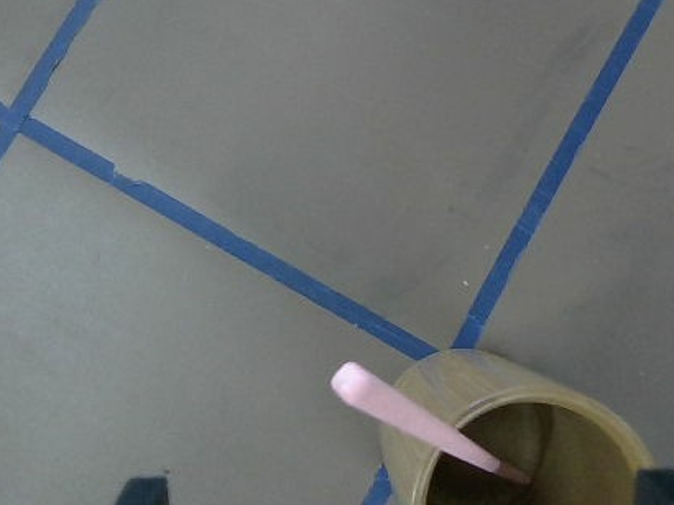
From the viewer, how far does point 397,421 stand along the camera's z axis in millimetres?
191

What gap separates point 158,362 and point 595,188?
0.751ft

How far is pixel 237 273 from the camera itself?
37.0cm

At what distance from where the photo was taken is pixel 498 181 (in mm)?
371

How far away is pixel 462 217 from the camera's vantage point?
371 millimetres

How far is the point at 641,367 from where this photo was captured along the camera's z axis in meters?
0.370

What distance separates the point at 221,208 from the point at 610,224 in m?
0.191

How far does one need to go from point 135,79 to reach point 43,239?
0.090 metres

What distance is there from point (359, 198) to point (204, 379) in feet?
0.376

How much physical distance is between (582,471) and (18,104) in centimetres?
30.7

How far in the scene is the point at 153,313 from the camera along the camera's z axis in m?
0.370

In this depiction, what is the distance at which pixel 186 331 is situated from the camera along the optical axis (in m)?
0.370

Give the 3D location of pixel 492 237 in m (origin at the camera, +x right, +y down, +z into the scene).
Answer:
(0.076, -0.007, 0.371)

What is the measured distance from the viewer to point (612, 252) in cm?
37.1

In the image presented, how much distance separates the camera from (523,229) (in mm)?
371

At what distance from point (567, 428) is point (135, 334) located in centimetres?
20.2

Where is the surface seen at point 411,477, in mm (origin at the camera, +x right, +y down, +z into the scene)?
(25, 74, 255)

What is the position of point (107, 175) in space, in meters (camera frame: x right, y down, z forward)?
(-0.112, -0.038, 0.371)
